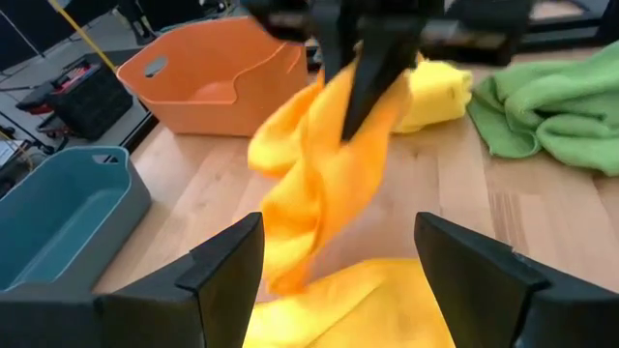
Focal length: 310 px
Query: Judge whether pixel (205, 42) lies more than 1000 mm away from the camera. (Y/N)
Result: N.
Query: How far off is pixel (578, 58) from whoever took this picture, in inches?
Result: It's 17.2 in away.
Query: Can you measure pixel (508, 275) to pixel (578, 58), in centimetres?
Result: They're about 53.7 cm apart.
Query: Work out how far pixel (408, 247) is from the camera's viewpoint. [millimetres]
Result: About 300 mm from the camera.
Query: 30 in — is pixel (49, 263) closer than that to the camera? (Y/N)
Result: Y.
